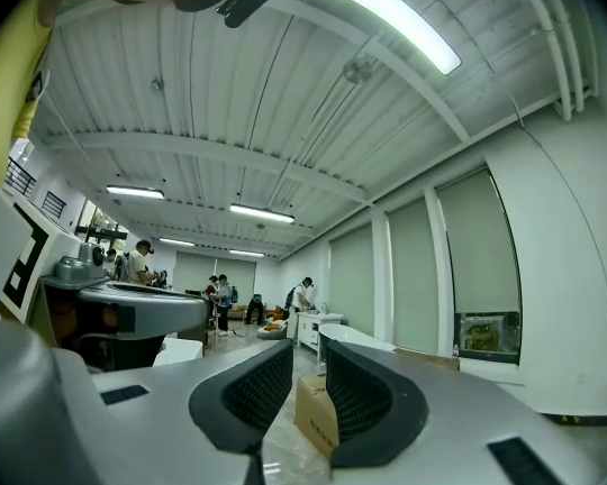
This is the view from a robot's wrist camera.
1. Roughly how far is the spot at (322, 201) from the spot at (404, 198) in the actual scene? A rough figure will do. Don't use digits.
one hundred forty-five centimetres
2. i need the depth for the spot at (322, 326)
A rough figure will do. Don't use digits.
two hundred fifty-three centimetres
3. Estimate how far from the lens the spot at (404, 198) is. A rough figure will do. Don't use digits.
two hundred twenty-six centimetres
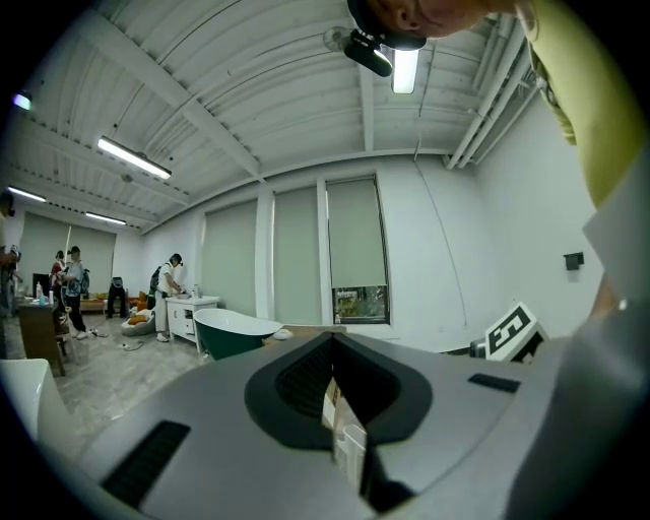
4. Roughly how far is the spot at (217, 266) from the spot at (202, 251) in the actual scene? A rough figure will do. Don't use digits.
sixty-two centimetres
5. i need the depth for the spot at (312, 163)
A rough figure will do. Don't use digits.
one hundred ninety-six centimetres
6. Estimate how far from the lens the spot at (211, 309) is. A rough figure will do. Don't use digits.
one hundred ninety-two centimetres
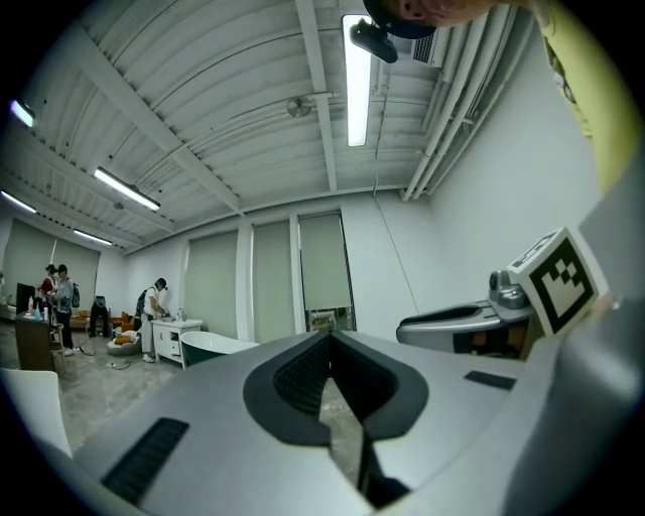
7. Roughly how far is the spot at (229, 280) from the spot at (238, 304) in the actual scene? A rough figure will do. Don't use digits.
fifty-three centimetres
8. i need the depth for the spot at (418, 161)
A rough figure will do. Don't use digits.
one hundred ninety-two centimetres
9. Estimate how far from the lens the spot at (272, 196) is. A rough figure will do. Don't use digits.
two hundred thirty-seven centimetres
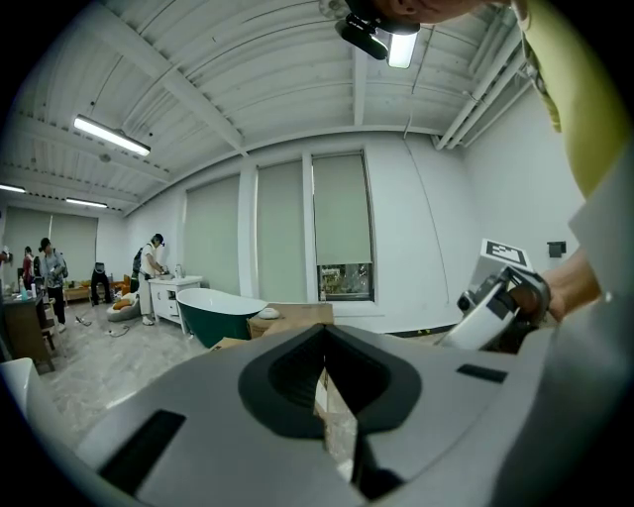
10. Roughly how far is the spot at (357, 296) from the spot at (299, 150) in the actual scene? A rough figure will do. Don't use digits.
two hundred twenty-one centimetres
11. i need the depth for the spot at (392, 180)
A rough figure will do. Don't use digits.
one hundred seventy-one centimetres
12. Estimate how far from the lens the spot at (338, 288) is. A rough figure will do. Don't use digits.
two hundred one centimetres
